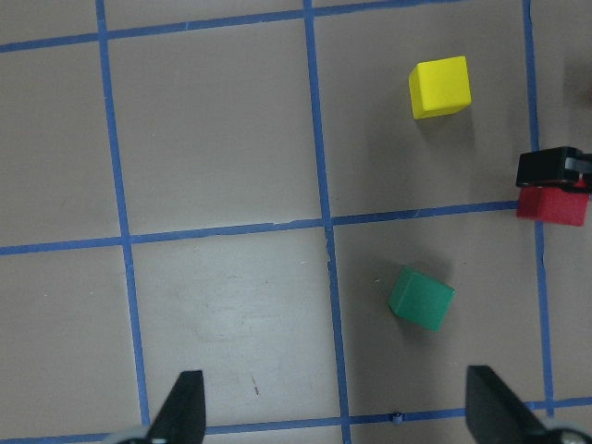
| distance camera to the surface at column 266, row 342 (mm) | 507 |
| d(the surface at column 258, row 384, the surface at column 554, row 22) (mm) | 533 |
| the surface at column 243, row 390 camera range (mm) | 511 |
| sensor-to-surface at column 554, row 22 distance (mm) | 476 |
